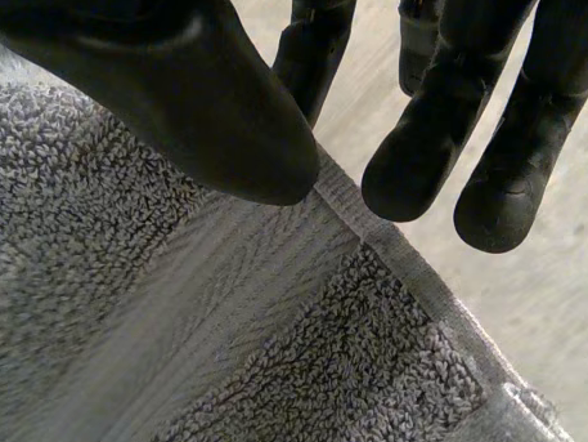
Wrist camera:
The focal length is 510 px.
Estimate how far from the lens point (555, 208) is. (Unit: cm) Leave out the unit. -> 67.4
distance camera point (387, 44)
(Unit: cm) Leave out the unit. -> 75.4
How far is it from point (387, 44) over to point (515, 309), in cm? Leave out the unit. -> 42.4
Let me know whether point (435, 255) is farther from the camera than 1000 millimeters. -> No.
